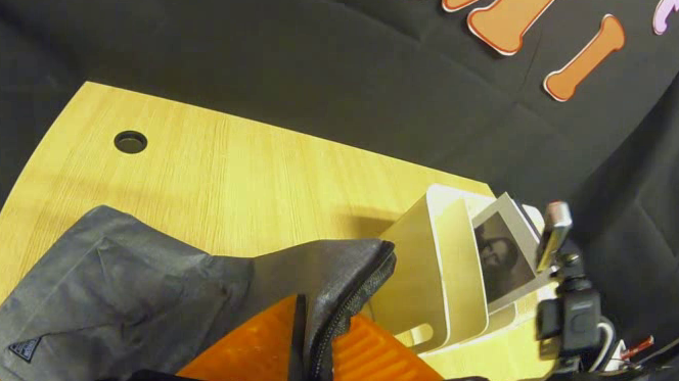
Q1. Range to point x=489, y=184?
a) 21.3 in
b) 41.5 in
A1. b)

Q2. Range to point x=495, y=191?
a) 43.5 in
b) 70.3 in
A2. a)

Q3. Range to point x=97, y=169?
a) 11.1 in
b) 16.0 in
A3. b)

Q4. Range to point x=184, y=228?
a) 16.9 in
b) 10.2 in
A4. a)

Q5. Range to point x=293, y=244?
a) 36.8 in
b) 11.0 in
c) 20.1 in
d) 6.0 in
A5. c)

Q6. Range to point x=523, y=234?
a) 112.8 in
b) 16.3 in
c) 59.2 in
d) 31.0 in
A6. b)

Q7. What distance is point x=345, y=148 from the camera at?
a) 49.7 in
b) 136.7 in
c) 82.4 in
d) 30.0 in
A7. d)

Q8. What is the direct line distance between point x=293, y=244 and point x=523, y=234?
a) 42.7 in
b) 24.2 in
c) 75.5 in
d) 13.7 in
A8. d)

